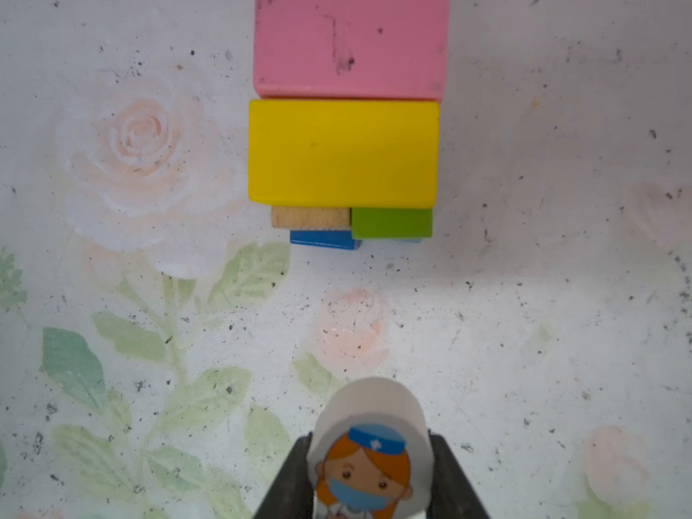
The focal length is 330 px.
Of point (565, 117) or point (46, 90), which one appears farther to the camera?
point (46, 90)

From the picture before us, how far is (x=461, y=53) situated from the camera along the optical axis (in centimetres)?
16.9

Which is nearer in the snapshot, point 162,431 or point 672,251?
point 672,251

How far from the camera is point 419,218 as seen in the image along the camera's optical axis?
4.61 inches

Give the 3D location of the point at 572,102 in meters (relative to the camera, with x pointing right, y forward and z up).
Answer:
(0.118, 0.164, 0.076)

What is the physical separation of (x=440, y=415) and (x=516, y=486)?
0.057 meters

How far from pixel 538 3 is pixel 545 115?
0.053 meters

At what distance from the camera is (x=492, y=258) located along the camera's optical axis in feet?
0.563

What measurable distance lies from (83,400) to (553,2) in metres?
0.327

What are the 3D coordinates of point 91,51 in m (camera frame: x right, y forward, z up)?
(-0.137, 0.192, 0.106)

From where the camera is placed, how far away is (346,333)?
0.182 m

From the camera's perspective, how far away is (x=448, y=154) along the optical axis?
172mm

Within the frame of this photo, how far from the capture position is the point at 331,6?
0.336ft

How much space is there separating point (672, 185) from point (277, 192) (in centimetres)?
19.8

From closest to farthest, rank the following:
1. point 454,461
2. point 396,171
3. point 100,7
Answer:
point 454,461 < point 396,171 < point 100,7

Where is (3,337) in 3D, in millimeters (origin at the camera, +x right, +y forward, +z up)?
(-197, 205, -42)

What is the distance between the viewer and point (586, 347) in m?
0.167

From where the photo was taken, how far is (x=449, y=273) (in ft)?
0.572

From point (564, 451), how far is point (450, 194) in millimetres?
146

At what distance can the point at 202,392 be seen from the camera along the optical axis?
0.193m

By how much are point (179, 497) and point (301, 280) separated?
0.139 m

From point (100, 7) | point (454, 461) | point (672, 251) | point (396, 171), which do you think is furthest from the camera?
point (100, 7)

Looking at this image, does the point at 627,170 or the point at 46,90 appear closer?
the point at 627,170
